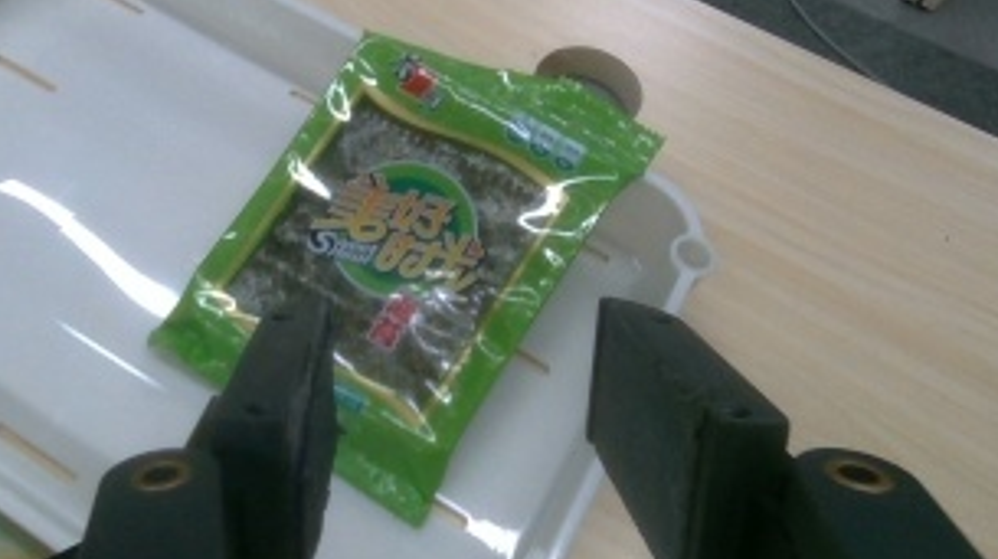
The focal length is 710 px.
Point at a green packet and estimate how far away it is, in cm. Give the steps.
Pixel: (453, 165)
Edge pixels: (276, 164), (530, 326)
Size in pixels = sqrt((530 - 276)^2 + (326 - 164)^2) = 301 px
True size ≈ 10.7 cm
Distance from the camera = focal length * true size / size in pixels = 710 * 10.7 / 301 = 25.2 cm
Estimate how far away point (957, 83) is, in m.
1.391
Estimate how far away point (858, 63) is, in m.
1.391
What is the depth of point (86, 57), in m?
0.309
